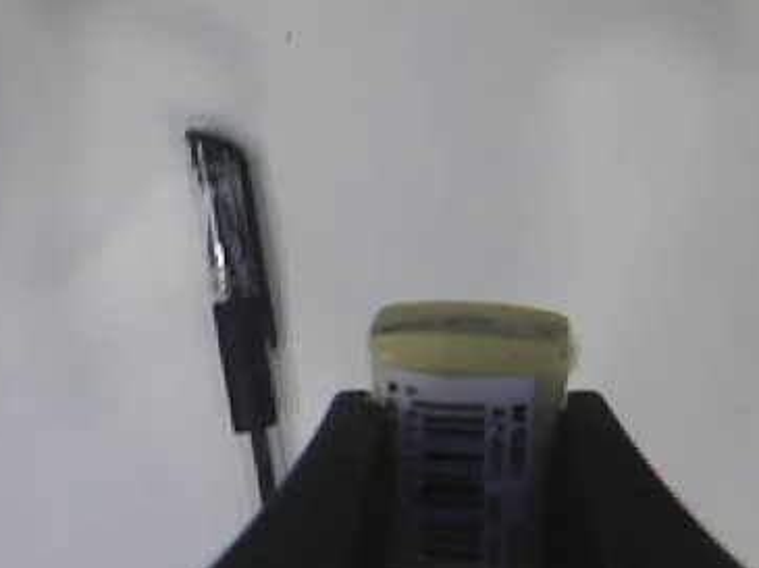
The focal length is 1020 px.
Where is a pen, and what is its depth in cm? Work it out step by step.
Position in the image: (240, 277)
Edge pixels: (215, 317), (273, 308)
Apparent size = sqrt((273 - 215)^2 + (317 - 308)^2) = 59 px
Physical size ≈ 1.3 cm
Distance from the camera = focal length * physical size / apparent size = 1020 * 1.3 / 59 = 22.5 cm
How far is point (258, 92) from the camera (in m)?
0.238
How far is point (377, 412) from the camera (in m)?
0.108
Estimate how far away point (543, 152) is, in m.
0.236
